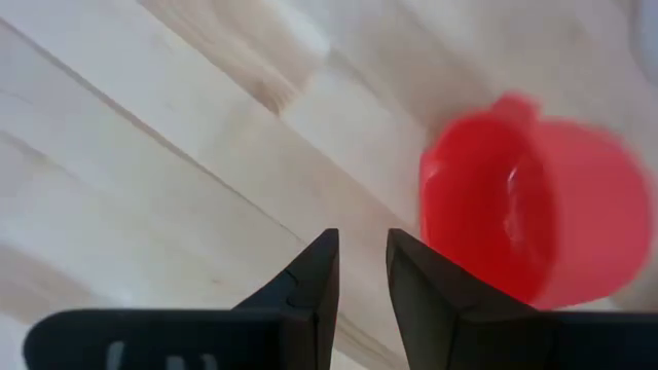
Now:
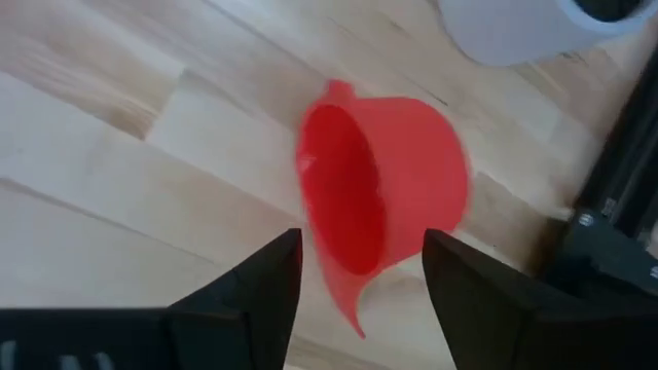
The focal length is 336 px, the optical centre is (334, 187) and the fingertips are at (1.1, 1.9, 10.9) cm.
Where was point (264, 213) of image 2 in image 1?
[377, 213]
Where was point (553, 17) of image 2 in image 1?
out of view
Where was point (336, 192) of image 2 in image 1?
[461, 210]
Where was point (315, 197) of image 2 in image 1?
[434, 210]
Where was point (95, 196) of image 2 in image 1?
[227, 163]
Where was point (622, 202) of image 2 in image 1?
out of view
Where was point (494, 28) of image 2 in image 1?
out of view
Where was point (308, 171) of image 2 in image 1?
[433, 179]
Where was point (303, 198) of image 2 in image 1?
[421, 209]
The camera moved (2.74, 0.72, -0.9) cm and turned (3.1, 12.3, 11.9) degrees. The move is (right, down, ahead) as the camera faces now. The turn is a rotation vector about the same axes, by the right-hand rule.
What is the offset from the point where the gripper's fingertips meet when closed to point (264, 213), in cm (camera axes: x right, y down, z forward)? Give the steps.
In image 1: (377, 213)
Lens distortion: small
With the camera's turn undone = (377, 213) rotated by (-3.1, -12.3, -11.9) degrees = (311, 229)
Disparity in x = 311 - 264 = 47 px
Pixels from centre = 311 - 334 = -23 px
Depth = (focal length * move right - pixels from centre * move ahead) / disparity = (336 * 2.74 - (-23) * (-0.9)) / 47 = (920.64 - 20.7) / 47 = 899.94 / 47 = 19.1 cm
Right of the camera = (x - centre x) * depth / focal length = (264 - 334) * 19.1 / 336 = -4.0 cm
Down from the camera = (y - centre y) * depth / focal length = (213 - 187) * 19.1 / 336 = 1.5 cm
From the fingertips = (right, down, depth) - fingertips = (-4.0, 1.5, 19.1) - (1.1, 1.9, 10.9) = (-5.1, -0.4, 8.2) cm
Is that point where the fingertips would close? no
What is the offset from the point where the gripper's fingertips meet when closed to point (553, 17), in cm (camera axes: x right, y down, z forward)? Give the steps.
In image 1: out of view, so can't triangulate
Depth ≈ 15.8 cm
Right of the camera = (x - centre x) * depth / focal length = (553 - 334) * 15.8 / 336 = 10.3 cm
Down from the camera = (y - centre y) * depth / focal length = (17 - 187) * 15.8 / 336 = -8.0 cm
From the fingertips = (right, down, depth) - fingertips = (10.3, -8.0, 15.8) - (1.1, 1.9, 10.9) = (9.2, -9.9, 4.9) cm
Is that point where the fingertips would close? no
